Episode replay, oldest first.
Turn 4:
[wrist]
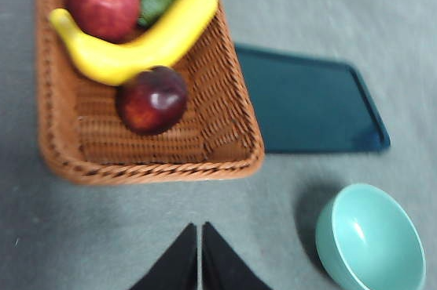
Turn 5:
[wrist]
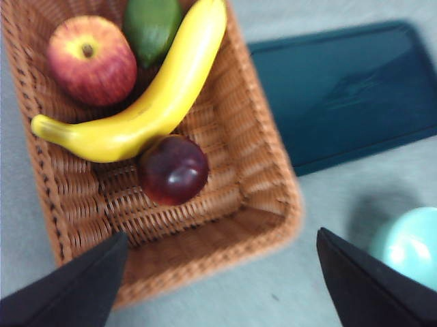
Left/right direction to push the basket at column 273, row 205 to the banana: left.
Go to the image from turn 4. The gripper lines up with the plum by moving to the left.
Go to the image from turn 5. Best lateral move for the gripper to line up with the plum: left.
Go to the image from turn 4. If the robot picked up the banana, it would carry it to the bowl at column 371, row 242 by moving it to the right in the frame.
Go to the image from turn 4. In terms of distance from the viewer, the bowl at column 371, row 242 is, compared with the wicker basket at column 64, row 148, farther.
